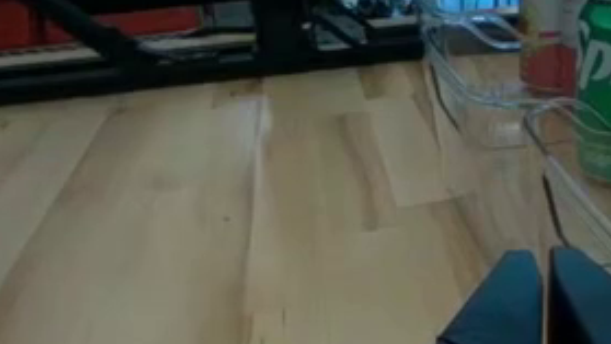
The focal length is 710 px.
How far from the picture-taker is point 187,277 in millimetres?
432

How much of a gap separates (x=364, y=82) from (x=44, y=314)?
1.218ft

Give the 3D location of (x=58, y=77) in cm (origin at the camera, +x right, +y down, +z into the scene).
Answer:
(-23.5, -9.3, 75.9)

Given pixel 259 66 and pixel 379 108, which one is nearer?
pixel 379 108

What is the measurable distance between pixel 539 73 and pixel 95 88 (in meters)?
0.435

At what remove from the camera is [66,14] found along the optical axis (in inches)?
28.46

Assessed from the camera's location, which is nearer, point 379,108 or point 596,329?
point 596,329

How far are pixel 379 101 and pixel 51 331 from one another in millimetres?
342

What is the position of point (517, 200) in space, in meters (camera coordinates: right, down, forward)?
(0.134, 0.018, 0.437)

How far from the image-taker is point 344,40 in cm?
74.5

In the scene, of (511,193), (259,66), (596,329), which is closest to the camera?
(596,329)

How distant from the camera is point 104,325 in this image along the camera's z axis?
0.404m

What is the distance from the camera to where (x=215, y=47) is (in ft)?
2.570

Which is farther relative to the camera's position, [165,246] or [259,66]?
[259,66]

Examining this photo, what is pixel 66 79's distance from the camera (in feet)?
2.483

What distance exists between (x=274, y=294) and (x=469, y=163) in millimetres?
178

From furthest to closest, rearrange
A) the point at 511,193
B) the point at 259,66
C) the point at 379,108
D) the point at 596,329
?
1. the point at 259,66
2. the point at 379,108
3. the point at 511,193
4. the point at 596,329

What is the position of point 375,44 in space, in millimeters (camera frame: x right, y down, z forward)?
(74, -131, 737)

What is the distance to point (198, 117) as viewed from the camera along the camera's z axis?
2.191ft

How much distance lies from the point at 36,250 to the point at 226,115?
0.738 ft

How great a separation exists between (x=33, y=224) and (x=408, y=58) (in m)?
0.394

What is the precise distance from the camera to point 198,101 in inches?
27.76

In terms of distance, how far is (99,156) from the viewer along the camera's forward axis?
0.613 m
